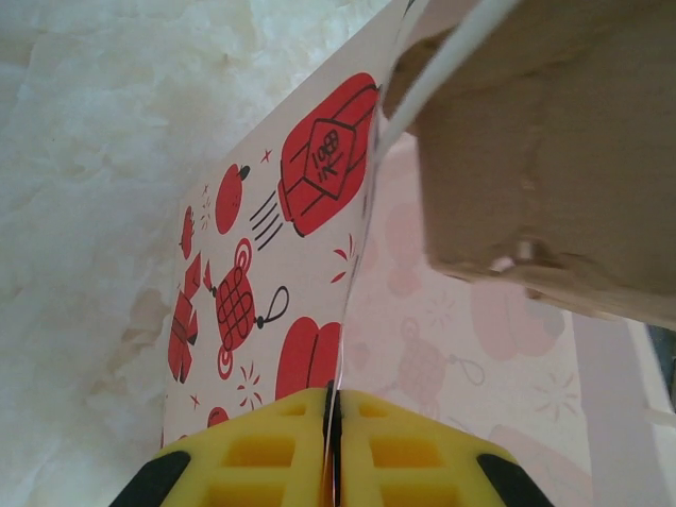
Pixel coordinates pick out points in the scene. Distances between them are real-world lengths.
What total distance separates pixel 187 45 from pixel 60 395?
0.274m

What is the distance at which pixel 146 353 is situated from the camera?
278 mm

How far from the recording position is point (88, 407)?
25.4 cm

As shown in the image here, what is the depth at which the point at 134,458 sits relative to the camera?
0.861 ft

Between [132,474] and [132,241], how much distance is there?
0.152 meters

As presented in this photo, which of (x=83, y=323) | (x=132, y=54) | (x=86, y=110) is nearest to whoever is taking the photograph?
(x=83, y=323)

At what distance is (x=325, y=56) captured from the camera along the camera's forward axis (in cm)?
41.1

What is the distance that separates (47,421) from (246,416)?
0.237 metres

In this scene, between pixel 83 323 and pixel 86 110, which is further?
pixel 86 110

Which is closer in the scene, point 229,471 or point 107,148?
point 229,471

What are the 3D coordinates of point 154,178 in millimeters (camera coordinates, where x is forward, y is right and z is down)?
(302, -134, -55)

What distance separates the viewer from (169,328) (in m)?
0.288

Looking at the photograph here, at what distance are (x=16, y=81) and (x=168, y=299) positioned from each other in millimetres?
172

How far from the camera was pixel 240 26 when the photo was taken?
36.6cm

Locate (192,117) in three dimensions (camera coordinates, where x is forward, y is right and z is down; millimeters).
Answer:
(327, -114, -107)

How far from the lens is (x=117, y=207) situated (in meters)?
0.285

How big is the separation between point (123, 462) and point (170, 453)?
0.246 meters

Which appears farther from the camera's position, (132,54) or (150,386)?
(132,54)

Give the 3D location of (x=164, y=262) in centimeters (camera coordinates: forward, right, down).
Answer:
(29.5, -12.4, 0.6)

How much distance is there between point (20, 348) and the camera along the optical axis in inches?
9.55

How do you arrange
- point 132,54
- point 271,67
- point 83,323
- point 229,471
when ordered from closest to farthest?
point 229,471
point 83,323
point 132,54
point 271,67

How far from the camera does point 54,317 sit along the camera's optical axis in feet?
0.834

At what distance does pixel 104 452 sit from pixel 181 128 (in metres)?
0.232
